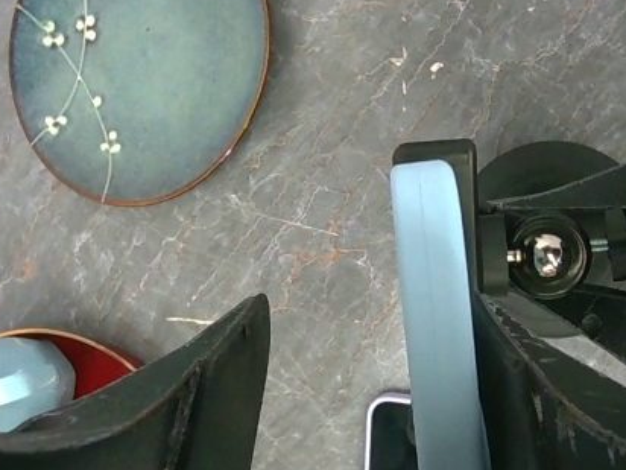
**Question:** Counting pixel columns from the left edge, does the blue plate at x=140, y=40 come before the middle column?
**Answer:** Yes

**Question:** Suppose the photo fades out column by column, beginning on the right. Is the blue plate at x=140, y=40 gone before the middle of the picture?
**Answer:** No

